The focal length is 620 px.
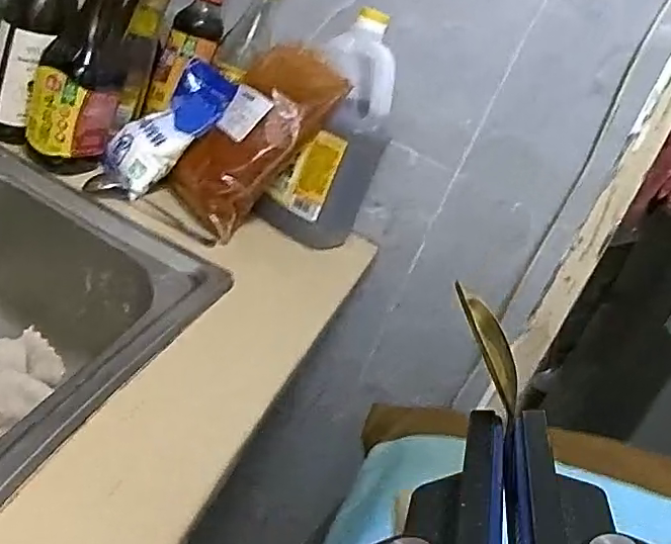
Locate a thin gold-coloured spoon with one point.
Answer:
[489,335]

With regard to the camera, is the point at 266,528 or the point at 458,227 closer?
the point at 458,227

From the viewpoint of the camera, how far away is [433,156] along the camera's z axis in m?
0.700

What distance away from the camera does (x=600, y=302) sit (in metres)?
1.569

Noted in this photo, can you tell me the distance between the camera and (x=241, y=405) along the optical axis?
40.9 centimetres

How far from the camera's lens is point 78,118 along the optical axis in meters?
0.564

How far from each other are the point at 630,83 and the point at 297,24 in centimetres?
38.9

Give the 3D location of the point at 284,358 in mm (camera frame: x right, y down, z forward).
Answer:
(-40, 66, 480)

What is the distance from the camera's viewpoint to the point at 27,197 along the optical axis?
548 millimetres

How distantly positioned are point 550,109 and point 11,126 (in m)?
0.592

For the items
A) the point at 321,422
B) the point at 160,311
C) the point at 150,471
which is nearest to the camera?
the point at 150,471

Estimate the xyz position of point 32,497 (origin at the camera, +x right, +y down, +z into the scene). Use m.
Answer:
(-0.162, 0.111, 0.279)

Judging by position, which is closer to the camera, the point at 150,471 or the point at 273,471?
the point at 150,471

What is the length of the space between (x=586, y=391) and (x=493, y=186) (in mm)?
970

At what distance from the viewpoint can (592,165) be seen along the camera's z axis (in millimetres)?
657

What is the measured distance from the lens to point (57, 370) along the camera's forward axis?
547 millimetres

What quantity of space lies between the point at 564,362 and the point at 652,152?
1144 mm

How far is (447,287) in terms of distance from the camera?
747 millimetres
